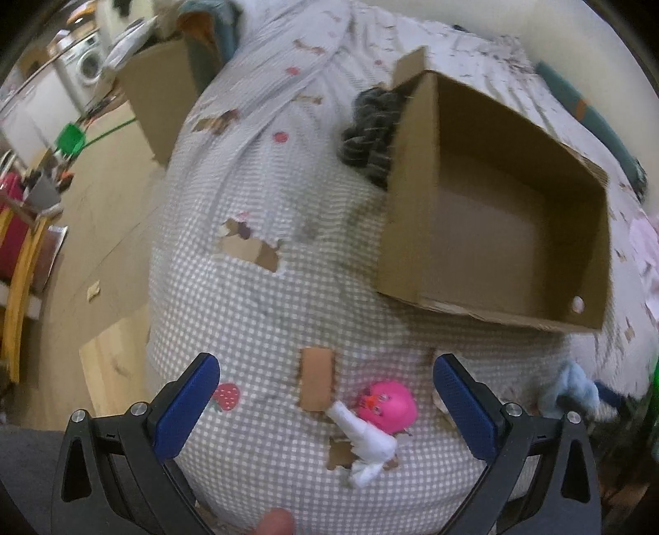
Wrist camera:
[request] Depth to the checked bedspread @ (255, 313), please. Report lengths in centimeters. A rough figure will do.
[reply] It's roughly 21 centimeters from the lens.
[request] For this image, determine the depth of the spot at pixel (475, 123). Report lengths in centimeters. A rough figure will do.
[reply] I'd say 18 centimeters.
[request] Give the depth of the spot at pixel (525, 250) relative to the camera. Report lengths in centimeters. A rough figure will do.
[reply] Depth: 25 centimeters.
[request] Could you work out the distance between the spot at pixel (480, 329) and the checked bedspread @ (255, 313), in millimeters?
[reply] Around 211 millimeters, point to point.
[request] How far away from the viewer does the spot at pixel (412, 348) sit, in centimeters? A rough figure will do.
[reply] The spot at pixel (412, 348) sits about 20 centimeters away.
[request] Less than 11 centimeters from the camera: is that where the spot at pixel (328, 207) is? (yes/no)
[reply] No
